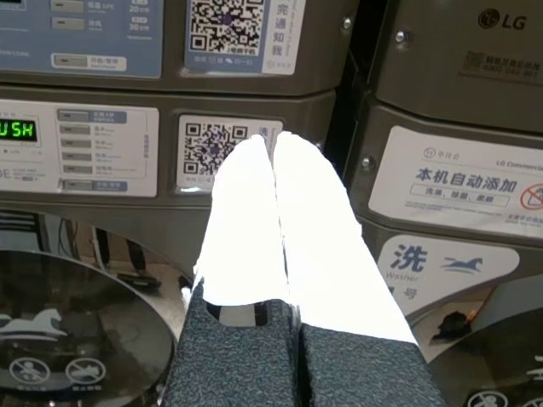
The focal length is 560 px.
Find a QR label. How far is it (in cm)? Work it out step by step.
Pixel: (225, 4)
Endpoints: (191, 15), (263, 21)
Apparent size = sqrt((263 - 191)^2 + (21 - 15)^2) = 72 px
Real size: about 6.2 cm
Distance = focal length * real size / apparent size = 560 * 6.2 / 72 = 48.2 cm
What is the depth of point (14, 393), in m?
0.795
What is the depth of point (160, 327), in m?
0.733
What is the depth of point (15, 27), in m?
0.469
